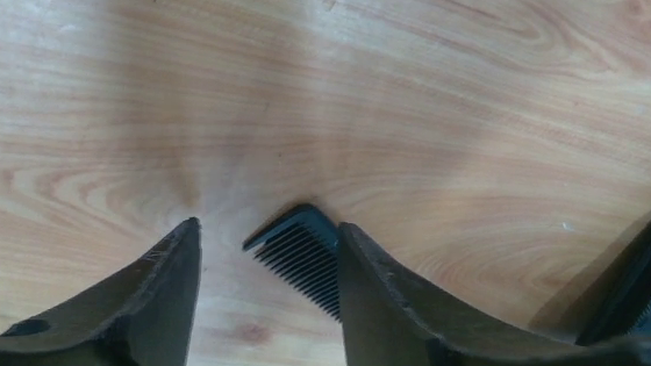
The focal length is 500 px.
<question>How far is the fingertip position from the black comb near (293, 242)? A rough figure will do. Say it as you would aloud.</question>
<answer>two centimetres</answer>
